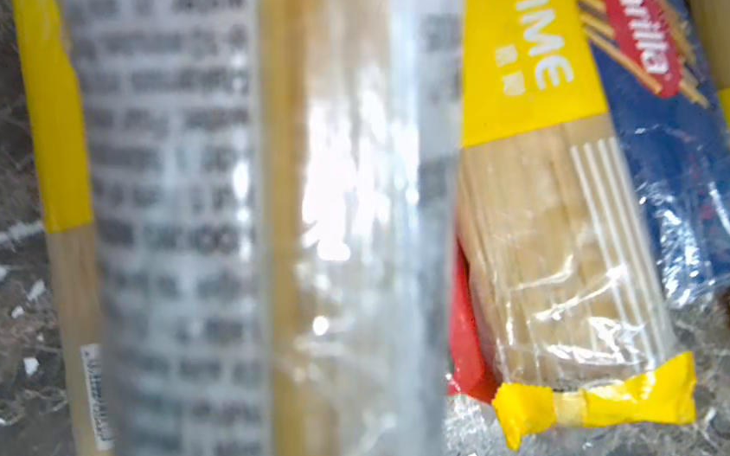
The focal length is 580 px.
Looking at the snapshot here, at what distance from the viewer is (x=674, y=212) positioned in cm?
31.0

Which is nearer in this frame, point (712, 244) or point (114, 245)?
point (114, 245)

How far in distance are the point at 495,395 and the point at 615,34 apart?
174mm

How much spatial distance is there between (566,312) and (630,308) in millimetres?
24

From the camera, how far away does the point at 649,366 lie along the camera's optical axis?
0.884 ft

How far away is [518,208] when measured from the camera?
0.269 metres

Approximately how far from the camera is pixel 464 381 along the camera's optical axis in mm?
285

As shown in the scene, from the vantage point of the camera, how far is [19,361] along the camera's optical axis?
0.267m

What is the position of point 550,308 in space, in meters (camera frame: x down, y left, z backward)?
(0.028, -0.076, -0.272)

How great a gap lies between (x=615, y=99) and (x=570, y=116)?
0.057 metres

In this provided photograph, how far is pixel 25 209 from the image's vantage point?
26.6cm

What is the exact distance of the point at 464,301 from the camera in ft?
0.927

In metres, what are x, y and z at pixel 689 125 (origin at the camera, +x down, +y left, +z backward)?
(-0.051, -0.159, -0.310)

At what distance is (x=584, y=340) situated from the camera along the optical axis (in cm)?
27.1

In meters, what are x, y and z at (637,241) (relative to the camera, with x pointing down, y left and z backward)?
(0.002, -0.112, -0.270)

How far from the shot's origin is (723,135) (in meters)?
0.319

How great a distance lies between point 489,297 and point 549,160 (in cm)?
6.2

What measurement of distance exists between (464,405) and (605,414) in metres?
0.071

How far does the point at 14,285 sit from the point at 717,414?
0.365 metres

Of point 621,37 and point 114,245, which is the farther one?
point 621,37
